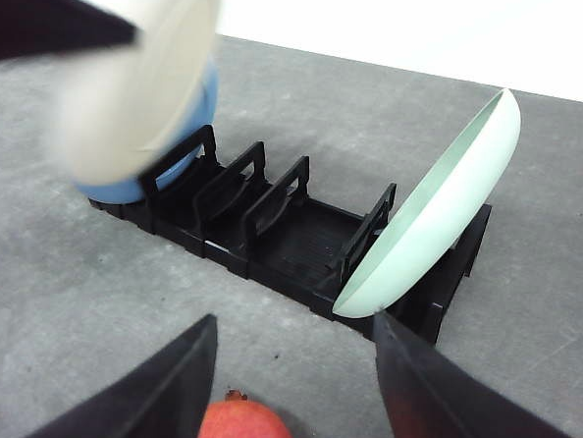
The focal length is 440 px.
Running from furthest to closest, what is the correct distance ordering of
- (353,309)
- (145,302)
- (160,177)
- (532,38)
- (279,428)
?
1. (532,38)
2. (160,177)
3. (145,302)
4. (353,309)
5. (279,428)

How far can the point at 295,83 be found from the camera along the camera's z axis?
71.9cm

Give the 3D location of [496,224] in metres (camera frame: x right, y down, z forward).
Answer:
(0.213, 0.006, 0.463)

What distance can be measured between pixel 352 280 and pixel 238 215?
0.16 meters

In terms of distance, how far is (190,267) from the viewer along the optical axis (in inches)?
17.38

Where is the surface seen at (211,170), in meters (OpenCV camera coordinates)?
(-0.095, -0.058, 0.527)

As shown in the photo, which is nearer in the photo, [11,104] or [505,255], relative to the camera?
[505,255]

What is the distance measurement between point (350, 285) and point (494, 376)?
0.13m

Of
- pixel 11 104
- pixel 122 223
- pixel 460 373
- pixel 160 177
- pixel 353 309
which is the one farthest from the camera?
pixel 11 104

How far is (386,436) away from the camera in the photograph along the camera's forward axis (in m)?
0.32

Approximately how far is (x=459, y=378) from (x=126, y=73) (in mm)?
231

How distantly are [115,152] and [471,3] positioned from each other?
57.3 centimetres

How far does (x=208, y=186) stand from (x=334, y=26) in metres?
0.49

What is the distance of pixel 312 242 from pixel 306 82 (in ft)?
1.20

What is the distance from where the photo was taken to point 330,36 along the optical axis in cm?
77.9

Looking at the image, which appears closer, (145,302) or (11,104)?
(145,302)

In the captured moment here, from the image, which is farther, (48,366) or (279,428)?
(48,366)

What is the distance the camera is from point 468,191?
246 millimetres

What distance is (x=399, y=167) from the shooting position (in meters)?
0.54

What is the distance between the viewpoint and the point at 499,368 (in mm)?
347

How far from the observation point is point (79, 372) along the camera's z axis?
1.196 feet

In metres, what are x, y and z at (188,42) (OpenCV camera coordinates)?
(-0.067, -0.114, 0.291)

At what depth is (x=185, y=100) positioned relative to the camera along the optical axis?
1.061 feet
